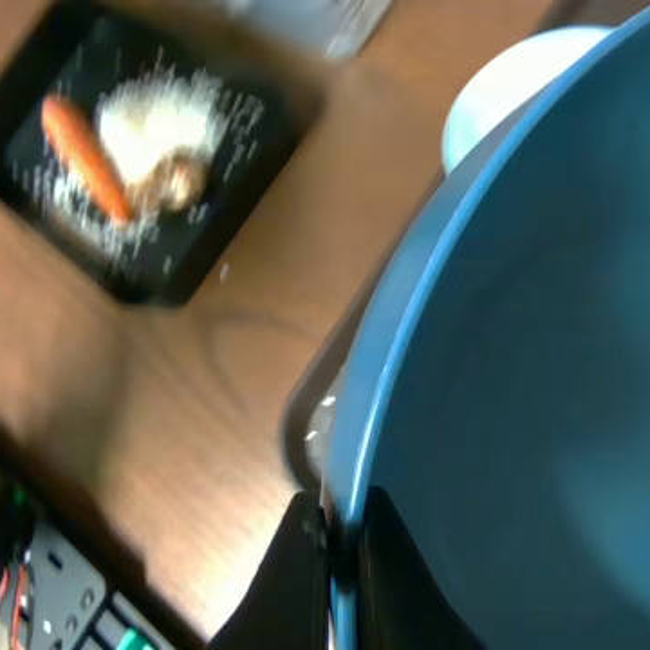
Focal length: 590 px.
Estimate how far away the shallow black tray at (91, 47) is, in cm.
47.7
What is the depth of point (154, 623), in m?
0.363
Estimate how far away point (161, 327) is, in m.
0.427
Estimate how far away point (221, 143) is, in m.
0.443
